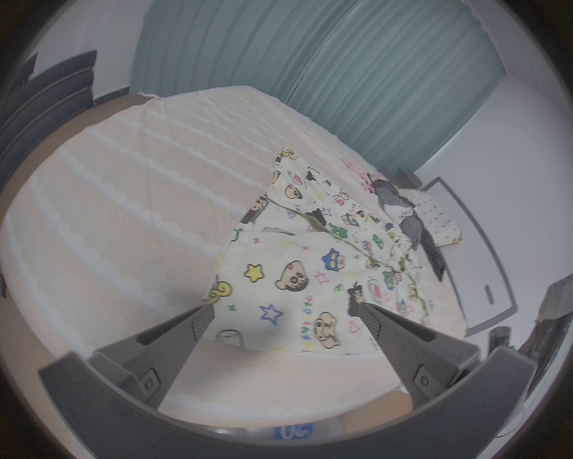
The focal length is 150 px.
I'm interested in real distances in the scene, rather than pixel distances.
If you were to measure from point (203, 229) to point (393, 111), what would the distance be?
1.824m

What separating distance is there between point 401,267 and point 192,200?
53.2 cm

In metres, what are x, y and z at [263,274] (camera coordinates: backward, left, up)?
(-0.171, 0.024, -0.051)

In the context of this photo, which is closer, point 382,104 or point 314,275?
point 314,275

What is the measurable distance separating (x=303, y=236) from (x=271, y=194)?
9.5 centimetres

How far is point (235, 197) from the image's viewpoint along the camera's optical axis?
229 mm

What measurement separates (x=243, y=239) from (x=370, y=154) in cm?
179.6

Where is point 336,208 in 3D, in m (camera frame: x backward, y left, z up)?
(-0.368, -0.125, 0.050)

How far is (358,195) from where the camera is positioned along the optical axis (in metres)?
0.523

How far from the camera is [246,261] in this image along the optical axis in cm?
17.0

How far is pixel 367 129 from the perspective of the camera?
1.250m

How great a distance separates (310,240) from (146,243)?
0.215 metres

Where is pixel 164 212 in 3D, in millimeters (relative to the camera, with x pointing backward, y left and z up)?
(-157, 145, 19)

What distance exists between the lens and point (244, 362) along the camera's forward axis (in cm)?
11.1

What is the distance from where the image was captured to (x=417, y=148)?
4.291 feet

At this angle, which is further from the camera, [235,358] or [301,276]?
[301,276]

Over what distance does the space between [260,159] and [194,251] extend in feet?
0.838

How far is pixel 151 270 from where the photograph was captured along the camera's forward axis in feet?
0.388

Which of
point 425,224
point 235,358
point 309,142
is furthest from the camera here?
point 425,224

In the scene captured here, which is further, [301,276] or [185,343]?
[301,276]

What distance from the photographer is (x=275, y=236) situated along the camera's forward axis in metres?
0.209

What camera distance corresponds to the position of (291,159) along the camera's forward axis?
0.382 meters

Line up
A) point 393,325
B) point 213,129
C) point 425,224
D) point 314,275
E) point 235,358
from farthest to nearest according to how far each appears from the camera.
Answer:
point 425,224 → point 213,129 → point 314,275 → point 235,358 → point 393,325
